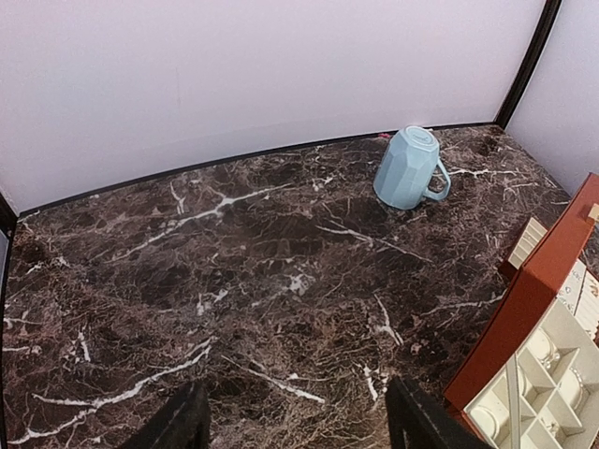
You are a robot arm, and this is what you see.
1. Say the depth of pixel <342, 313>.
About 0.357 m.
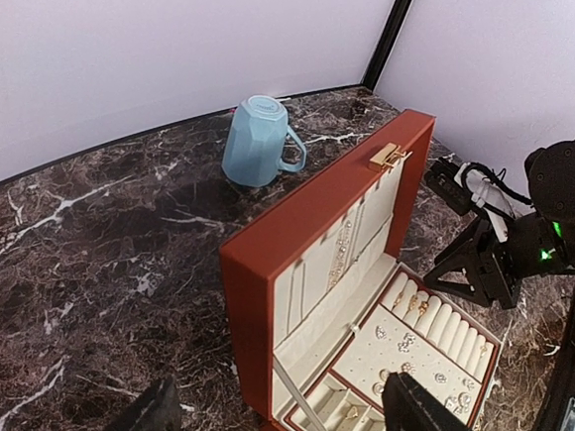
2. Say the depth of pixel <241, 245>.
About 0.142 m.
